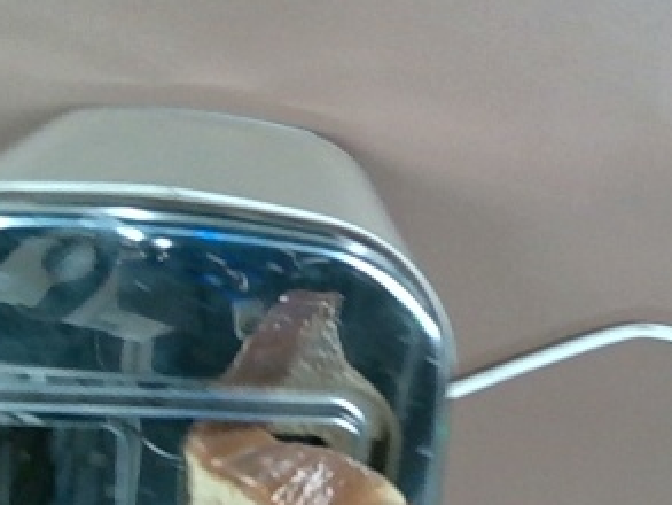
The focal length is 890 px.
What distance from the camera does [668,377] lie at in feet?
1.428

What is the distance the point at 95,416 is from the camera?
222 millimetres

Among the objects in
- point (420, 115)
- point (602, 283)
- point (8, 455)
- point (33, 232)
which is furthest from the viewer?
point (602, 283)

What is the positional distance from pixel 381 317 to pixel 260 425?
0.041 m

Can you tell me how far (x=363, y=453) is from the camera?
0.236m

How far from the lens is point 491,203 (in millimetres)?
404

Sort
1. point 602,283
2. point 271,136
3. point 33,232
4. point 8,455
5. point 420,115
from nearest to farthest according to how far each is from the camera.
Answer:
point 33,232
point 8,455
point 271,136
point 420,115
point 602,283

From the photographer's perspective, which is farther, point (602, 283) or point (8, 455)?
point (602, 283)

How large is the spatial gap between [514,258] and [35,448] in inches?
8.91

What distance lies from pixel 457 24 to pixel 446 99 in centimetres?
3.2

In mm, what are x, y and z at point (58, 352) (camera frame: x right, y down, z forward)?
(-64, 24, 218)

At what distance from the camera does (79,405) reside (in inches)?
8.69

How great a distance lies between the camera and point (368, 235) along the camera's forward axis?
0.227m

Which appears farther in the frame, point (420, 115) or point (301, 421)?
point (420, 115)

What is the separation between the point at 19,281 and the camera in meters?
0.213

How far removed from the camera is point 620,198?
1.337ft

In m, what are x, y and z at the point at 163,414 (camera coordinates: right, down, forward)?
(-0.042, 0.040, 0.224)

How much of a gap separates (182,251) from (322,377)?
0.154ft

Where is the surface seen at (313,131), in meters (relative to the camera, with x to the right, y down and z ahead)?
(-0.008, -0.051, 0.389)

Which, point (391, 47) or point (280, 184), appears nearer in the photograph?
point (280, 184)

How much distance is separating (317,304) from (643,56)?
0.243 meters

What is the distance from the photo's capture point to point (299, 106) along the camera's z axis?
0.386 m

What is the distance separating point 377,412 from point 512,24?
0.216 m
